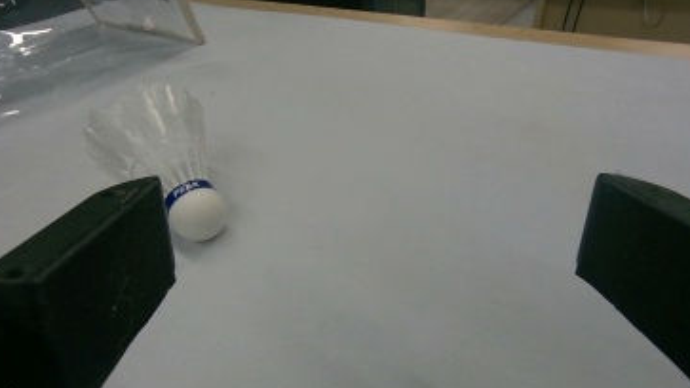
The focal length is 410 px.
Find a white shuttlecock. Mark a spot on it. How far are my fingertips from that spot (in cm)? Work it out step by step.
Where the fingertips would meet: pixel (377, 221), depth: about 11.2 cm
White shuttlecock: pixel (162, 160), depth: about 19.7 cm
Forward = object depth - fingertip depth = 19.7 - 11.2 = 8.5 cm
Right of the fingertips: about -9.6 cm
Down from the fingertips: about -2.4 cm
Total distance = sqrt(forward^2 + right^2 + down^2) = sqrt(8.5^2 + (-9.6)^2 + (-2.4)^2) = 13.0 cm
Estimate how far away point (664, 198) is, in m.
0.075
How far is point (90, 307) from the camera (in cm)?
6.3
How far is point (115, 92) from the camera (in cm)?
35.8
